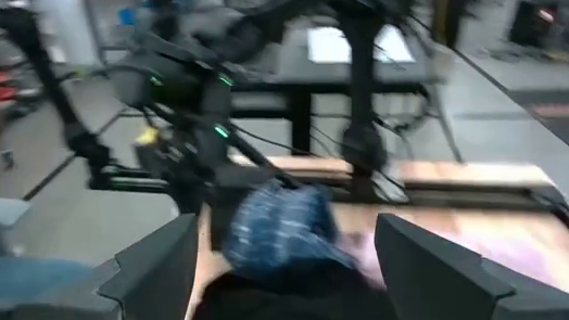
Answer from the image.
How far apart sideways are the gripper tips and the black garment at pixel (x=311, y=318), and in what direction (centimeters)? 6.3 cm right
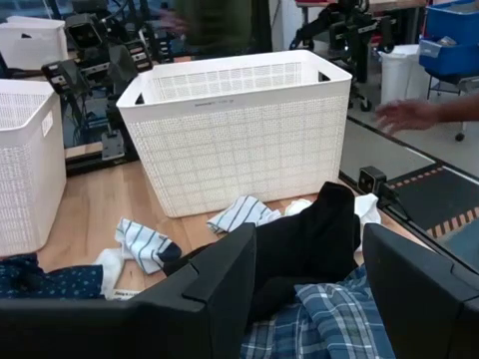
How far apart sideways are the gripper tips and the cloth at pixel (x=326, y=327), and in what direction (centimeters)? 2.3 cm right
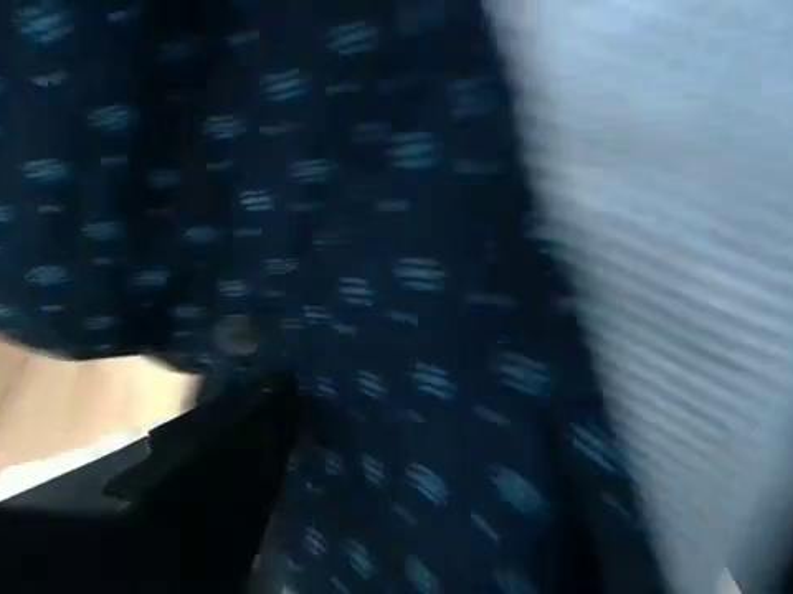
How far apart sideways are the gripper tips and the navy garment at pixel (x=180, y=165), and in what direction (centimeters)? 5.8 cm left
